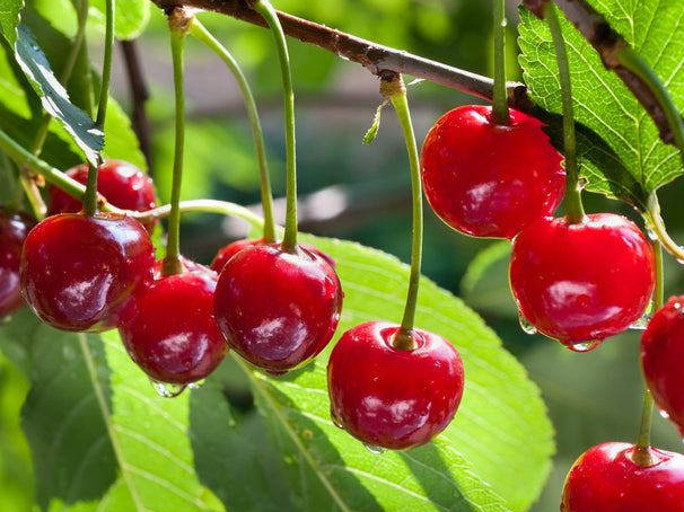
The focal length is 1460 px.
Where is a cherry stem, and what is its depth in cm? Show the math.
Location: (410, 139)
Edges: (399, 73), (412, 349)
Size in the image = sqrt((412 - 399)**2 + (349 - 73)**2) = 276 px
True size ~ 3.9 cm
Depth = focal length * true size / size in the image = 1460 * 3.9 / 276 = 20.6 cm
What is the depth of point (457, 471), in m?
0.239
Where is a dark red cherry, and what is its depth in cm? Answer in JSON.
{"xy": [637, 511], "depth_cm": 20.3}
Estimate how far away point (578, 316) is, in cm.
19.4
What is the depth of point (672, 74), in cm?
19.7
